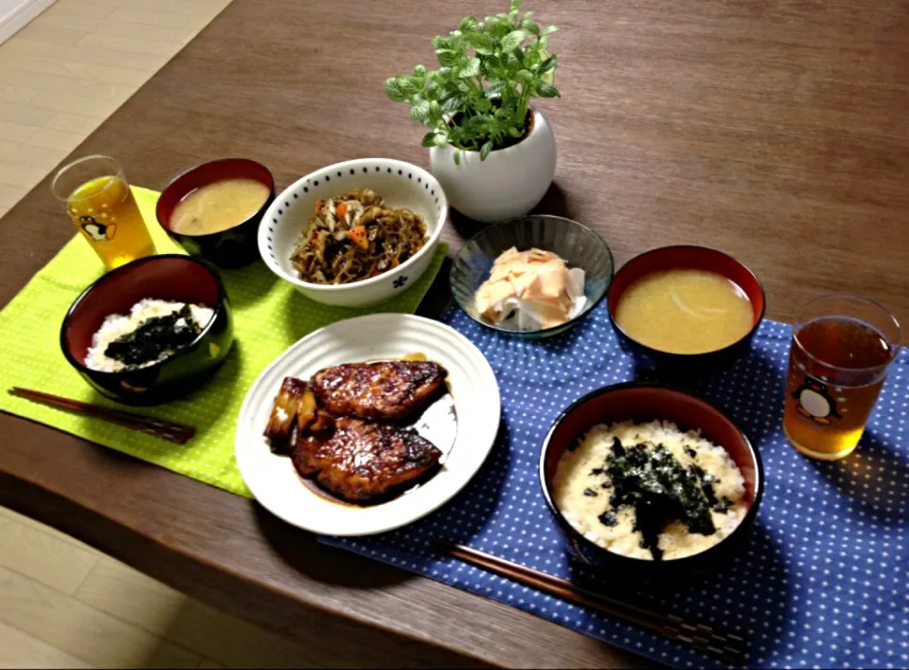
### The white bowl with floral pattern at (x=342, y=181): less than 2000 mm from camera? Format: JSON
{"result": true}

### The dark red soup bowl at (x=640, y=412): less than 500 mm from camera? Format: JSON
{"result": false}

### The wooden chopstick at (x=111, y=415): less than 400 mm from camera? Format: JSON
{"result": false}

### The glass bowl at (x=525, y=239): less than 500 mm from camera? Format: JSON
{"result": false}

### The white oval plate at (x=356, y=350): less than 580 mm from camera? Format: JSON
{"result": false}

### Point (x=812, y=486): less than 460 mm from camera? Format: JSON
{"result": false}

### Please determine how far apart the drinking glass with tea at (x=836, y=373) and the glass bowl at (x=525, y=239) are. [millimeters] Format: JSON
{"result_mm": 304}

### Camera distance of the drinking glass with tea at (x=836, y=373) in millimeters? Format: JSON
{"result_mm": 777}

